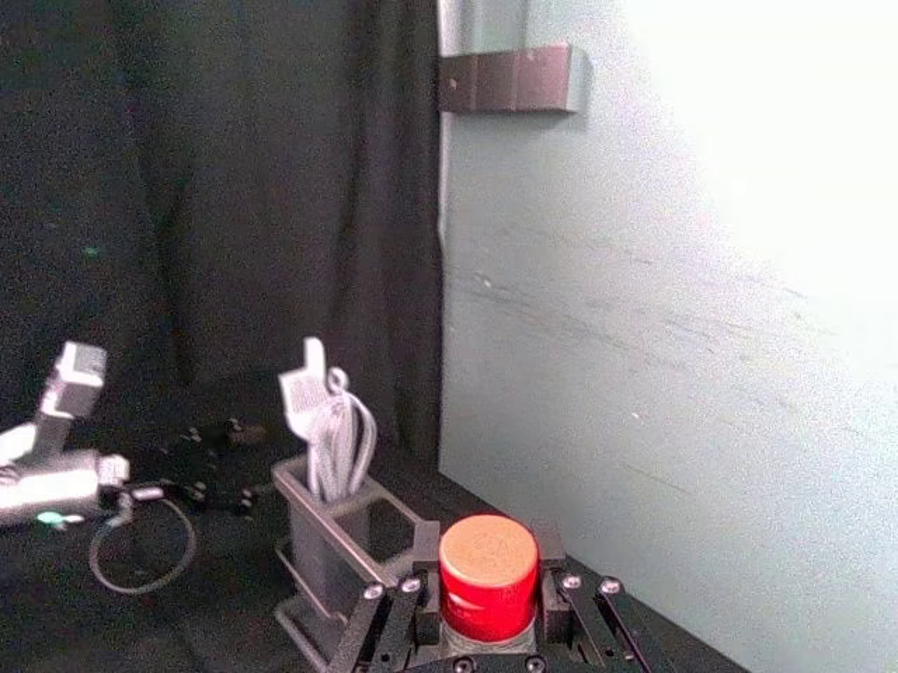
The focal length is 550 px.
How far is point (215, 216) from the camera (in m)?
0.891
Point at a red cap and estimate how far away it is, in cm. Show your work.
Location: (487, 553)
Edge pixels: (488, 515), (488, 641)
Apparent span = 641 - 515 = 126 px
Real span ≈ 2.7 cm
Depth = focal length × real span / apparent span = 550 × 2.7 / 126 = 11.8 cm
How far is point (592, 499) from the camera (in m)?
0.937
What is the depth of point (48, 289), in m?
0.765
